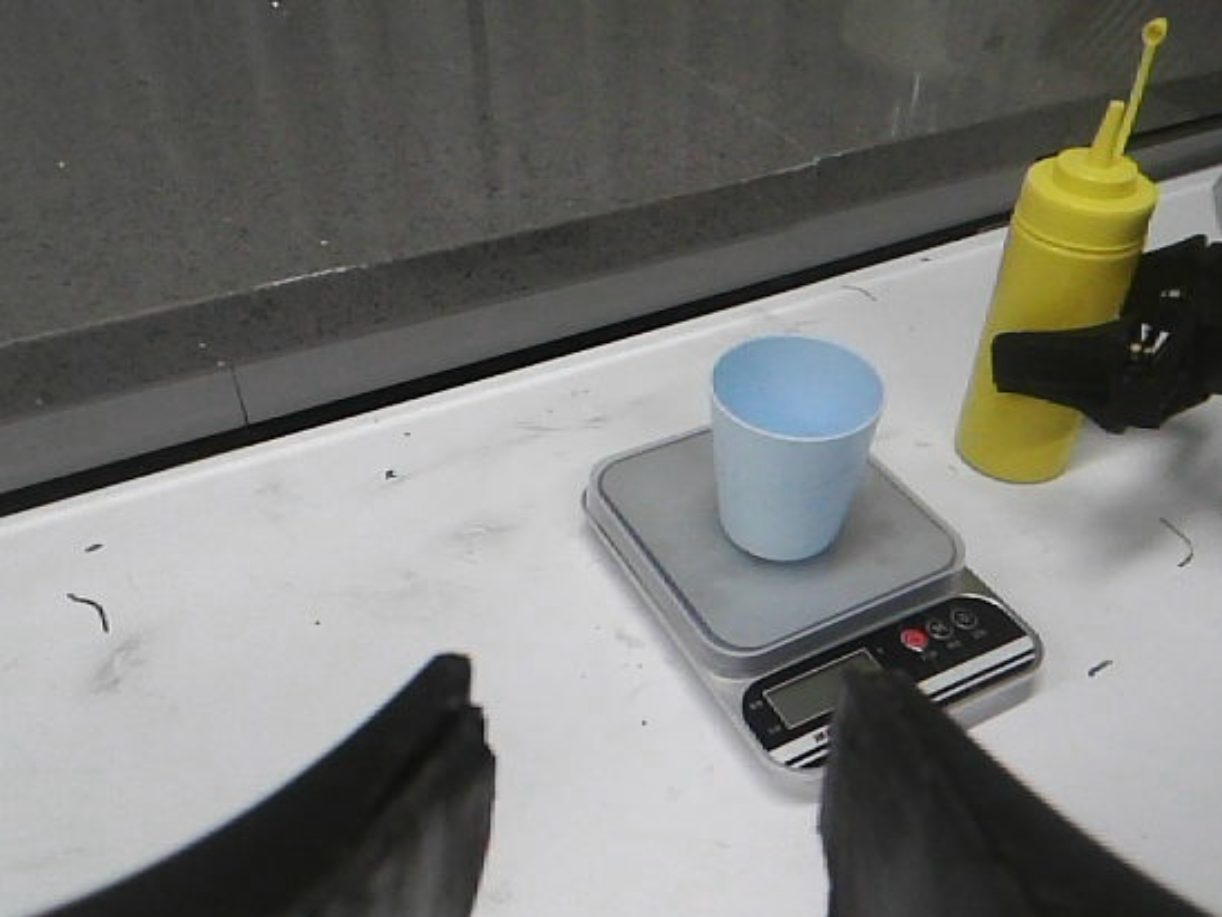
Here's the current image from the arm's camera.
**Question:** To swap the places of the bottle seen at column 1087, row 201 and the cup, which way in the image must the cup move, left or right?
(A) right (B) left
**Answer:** A

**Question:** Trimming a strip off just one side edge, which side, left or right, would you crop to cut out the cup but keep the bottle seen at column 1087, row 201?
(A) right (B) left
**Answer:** B

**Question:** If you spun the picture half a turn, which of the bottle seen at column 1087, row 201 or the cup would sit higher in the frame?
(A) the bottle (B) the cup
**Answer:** B

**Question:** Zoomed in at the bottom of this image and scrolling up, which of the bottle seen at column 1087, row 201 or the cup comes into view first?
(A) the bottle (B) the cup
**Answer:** B

